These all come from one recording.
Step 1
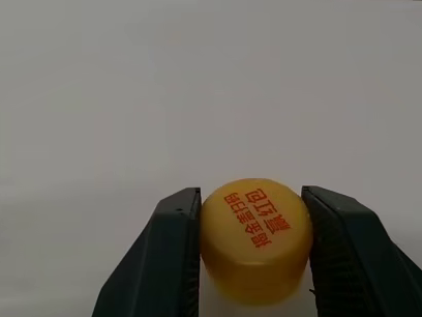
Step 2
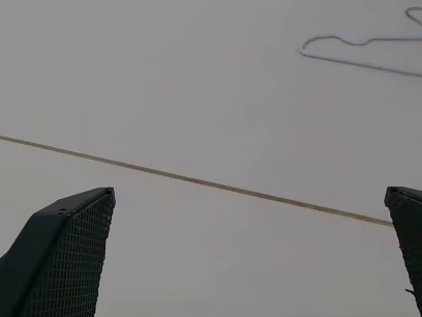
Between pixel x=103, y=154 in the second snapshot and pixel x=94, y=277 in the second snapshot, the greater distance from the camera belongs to pixel x=103, y=154 in the second snapshot.
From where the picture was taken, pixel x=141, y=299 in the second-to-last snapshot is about 6 centimeters away.
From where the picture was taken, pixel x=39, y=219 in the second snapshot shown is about 7 centimeters away.
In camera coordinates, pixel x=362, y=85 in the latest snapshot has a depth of 37 centimeters.
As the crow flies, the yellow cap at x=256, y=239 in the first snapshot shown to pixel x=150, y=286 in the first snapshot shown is 3 centimeters.
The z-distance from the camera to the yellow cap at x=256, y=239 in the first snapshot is 8 centimeters.
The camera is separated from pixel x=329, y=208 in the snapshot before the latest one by 8 centimeters.
